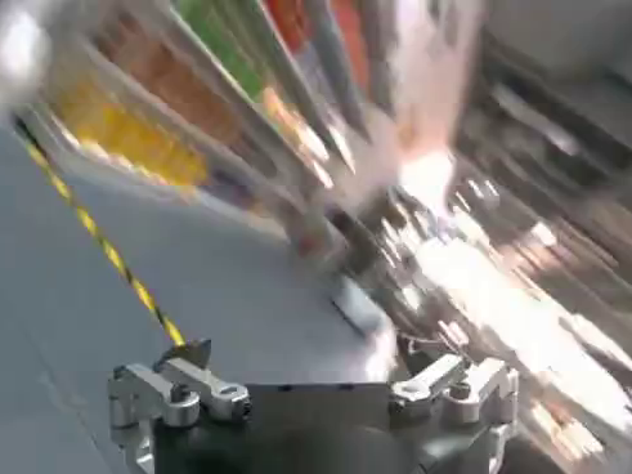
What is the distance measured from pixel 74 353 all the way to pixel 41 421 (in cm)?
20.2

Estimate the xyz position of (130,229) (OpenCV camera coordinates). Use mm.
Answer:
(-742, -29, 1626)

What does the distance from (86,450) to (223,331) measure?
832mm

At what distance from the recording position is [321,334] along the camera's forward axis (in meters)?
2.53

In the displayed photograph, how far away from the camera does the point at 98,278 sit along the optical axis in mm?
1164

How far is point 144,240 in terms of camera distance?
1.65 meters

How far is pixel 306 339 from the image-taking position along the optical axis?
2222 millimetres

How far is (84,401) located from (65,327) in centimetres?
20.3

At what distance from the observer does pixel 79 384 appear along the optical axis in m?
0.79

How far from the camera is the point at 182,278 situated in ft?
5.31

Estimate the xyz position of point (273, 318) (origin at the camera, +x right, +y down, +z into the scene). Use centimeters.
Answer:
(-21.4, 40.5, 207.0)

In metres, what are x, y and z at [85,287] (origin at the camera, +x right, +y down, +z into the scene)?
(-0.619, 0.136, 1.077)

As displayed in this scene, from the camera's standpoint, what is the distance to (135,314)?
1160 mm

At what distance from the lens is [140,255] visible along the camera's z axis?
1.51 meters

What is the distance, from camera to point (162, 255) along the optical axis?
1.66 meters
